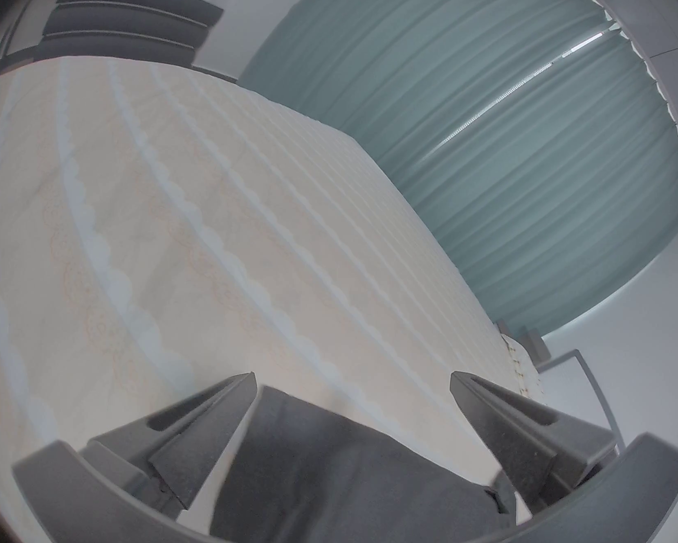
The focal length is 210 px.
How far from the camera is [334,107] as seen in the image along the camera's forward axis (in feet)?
4.206

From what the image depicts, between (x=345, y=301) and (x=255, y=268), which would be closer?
(x=255, y=268)

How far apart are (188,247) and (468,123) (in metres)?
1.519

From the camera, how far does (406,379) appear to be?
8.62 inches

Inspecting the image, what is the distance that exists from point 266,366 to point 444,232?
4.791 ft

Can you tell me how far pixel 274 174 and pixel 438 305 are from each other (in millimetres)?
417

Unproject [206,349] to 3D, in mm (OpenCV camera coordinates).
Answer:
(-78, 45, 109)

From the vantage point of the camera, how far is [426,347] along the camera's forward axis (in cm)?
29.5

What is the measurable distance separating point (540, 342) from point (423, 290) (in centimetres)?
166.6

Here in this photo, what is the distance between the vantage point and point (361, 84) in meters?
1.146

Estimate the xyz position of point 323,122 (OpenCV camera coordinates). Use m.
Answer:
(-0.125, -1.082, 1.355)

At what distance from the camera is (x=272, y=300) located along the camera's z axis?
162 mm

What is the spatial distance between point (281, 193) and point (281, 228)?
0.210ft

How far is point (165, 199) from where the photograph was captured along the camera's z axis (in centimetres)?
13.5

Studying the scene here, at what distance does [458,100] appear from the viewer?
95.5 centimetres

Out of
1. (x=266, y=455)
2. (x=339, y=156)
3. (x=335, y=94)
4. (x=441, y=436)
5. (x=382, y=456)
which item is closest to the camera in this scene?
(x=266, y=455)

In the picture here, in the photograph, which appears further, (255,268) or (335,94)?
(335,94)

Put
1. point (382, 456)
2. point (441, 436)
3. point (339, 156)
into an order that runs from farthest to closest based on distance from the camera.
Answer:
1. point (339, 156)
2. point (441, 436)
3. point (382, 456)

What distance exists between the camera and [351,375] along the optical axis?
172 millimetres

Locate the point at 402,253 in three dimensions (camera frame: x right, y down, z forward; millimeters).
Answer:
(142, -40, 459)

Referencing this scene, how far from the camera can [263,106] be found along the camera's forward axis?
39.8 centimetres

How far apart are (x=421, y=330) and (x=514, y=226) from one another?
4.438 ft

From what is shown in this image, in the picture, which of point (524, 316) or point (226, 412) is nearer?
point (226, 412)
